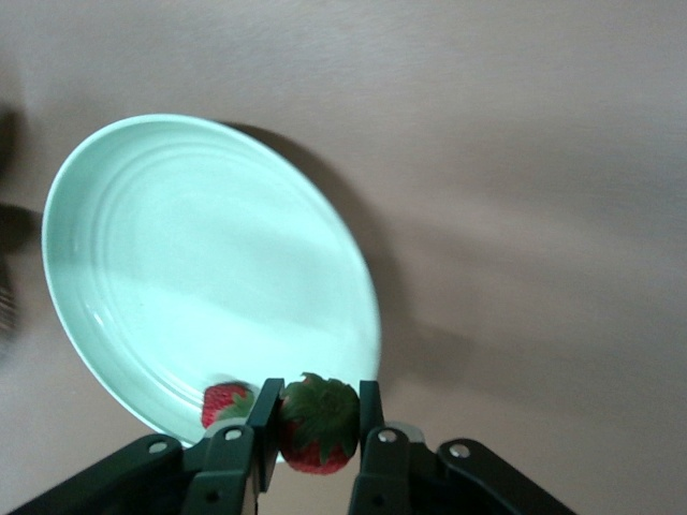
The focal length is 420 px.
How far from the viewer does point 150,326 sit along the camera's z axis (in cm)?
26.2

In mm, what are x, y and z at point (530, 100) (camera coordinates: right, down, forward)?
(72, -64, 163)

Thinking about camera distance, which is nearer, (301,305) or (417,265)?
(417,265)

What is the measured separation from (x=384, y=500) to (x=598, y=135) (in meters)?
0.153

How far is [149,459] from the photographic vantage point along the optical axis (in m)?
0.103

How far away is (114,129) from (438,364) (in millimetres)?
195

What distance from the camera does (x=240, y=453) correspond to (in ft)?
0.353

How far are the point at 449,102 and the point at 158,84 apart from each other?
0.143m

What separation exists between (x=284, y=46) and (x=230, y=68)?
0.030 meters

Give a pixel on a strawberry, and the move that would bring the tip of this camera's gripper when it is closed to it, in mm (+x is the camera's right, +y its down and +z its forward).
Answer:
(318, 425), offset (1, -9, -30)

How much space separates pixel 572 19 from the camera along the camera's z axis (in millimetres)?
150

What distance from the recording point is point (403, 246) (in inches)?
7.83

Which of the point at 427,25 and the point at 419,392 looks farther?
the point at 419,392

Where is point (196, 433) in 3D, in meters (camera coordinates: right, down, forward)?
(-0.094, 0.108, 0.260)

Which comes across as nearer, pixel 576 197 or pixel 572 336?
pixel 576 197

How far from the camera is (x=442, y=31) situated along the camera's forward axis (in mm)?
163

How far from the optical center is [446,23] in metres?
0.162

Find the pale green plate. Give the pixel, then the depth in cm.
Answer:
[204, 256], 23.1 cm

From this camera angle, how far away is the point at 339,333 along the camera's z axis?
218 mm
